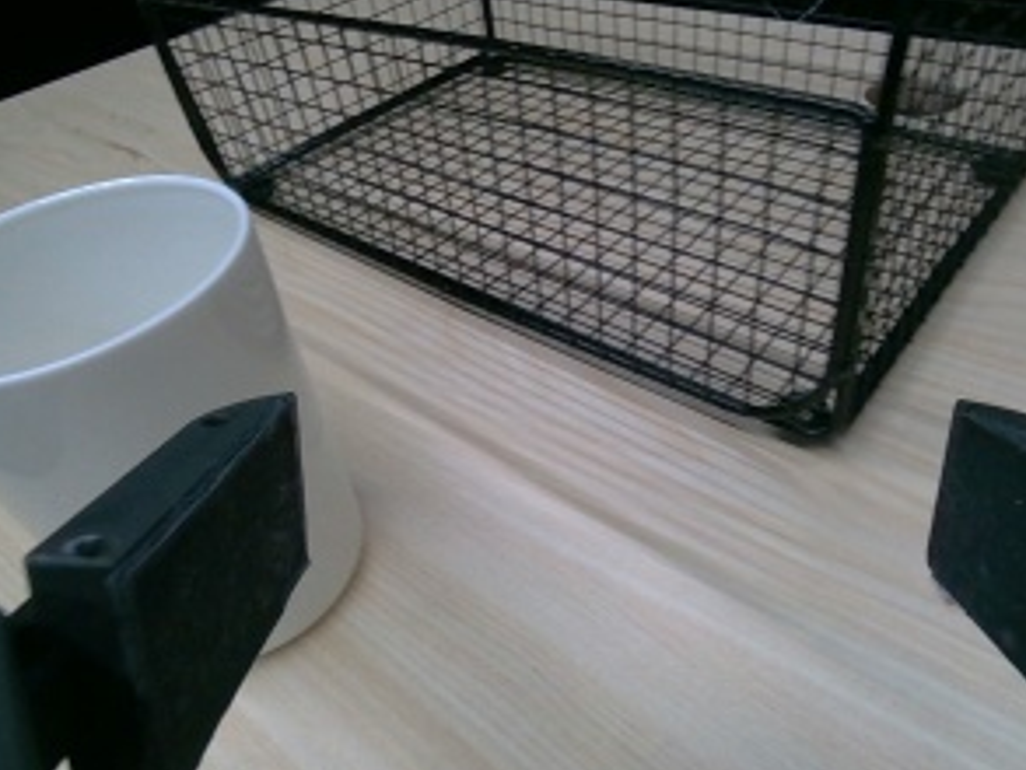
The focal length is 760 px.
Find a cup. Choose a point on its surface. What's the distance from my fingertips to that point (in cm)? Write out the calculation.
Where the fingertips would meet: pixel (601, 418), depth ≈ 11.2 cm
Cup: pixel (82, 323), depth ≈ 18.5 cm
Forward = object depth - fingertip depth = 18.5 - 11.2 = 7.3 cm
Right of the fingertips ≈ -12.1 cm
Down from the fingertips ≈ -1.9 cm
Straight-line distance = √(forward² + right² + down²) = √(7.3² + (-12.1)² + (-1.9)²) = 14.3 cm
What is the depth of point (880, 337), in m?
0.244
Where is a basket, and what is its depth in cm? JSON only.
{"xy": [488, 96], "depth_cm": 44.7}
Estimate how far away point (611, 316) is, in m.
0.280
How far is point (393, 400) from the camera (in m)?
0.262
